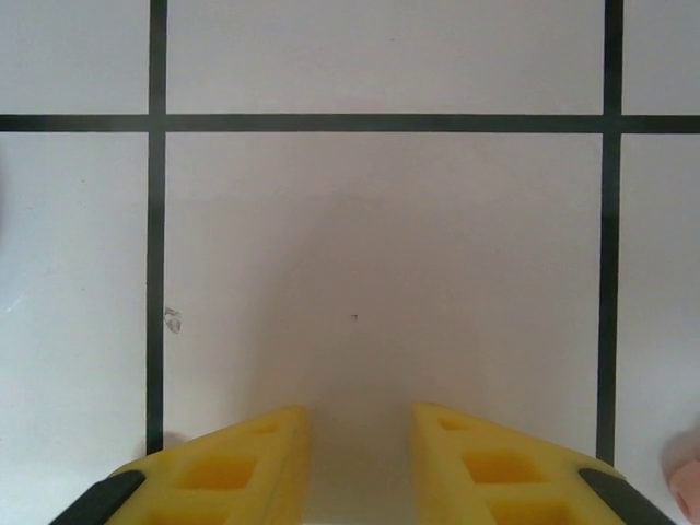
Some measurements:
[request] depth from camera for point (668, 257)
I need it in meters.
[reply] I'd say 0.092 meters.
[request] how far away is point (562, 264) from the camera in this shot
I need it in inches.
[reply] Approximately 3.7 inches.
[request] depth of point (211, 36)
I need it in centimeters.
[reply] Looks like 9.6 centimeters.
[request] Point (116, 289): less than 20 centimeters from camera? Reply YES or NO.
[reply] YES
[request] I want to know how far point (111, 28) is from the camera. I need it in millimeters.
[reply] Somewhere near 96 millimeters.
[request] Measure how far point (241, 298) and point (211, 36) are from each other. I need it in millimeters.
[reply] My estimate is 59 millimeters.
